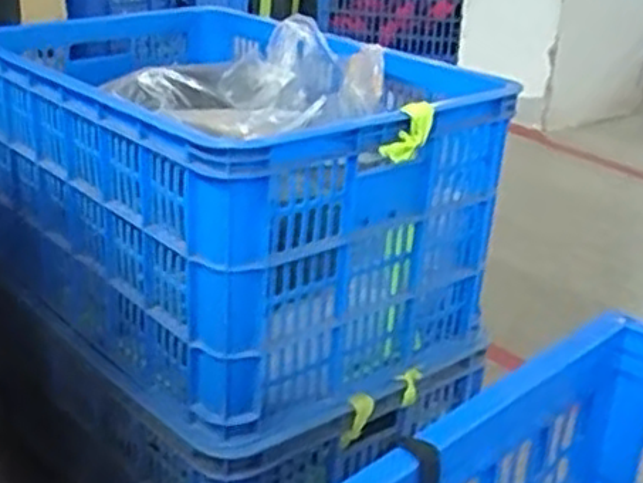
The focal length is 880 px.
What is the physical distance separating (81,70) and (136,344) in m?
0.440

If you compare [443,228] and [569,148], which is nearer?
[443,228]

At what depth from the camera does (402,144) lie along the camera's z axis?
0.803m

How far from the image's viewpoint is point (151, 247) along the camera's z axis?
86.5 centimetres

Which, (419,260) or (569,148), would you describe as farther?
(569,148)

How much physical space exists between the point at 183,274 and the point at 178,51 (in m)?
0.555

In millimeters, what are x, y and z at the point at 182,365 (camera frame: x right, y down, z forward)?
(-137, 122, 865)

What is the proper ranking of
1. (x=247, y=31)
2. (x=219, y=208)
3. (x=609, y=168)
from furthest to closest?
1. (x=609, y=168)
2. (x=247, y=31)
3. (x=219, y=208)

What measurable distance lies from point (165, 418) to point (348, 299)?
21.6cm

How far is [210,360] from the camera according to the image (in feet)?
2.691

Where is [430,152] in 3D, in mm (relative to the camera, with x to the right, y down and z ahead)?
(108, -88, 886)

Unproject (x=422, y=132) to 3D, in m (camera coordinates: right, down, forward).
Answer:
(0.095, -0.103, 0.840)

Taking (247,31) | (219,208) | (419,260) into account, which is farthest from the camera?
(247,31)

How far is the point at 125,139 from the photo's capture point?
84.3 centimetres

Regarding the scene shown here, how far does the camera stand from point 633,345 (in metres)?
0.862

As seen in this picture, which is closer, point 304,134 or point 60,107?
point 304,134

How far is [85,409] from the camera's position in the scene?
100.0 cm

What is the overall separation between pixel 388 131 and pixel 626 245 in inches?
55.22

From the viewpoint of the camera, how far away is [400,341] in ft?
3.190

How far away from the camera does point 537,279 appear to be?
1.764m

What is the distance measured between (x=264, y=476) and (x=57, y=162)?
1.347 ft

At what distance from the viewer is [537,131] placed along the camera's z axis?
2.614 metres
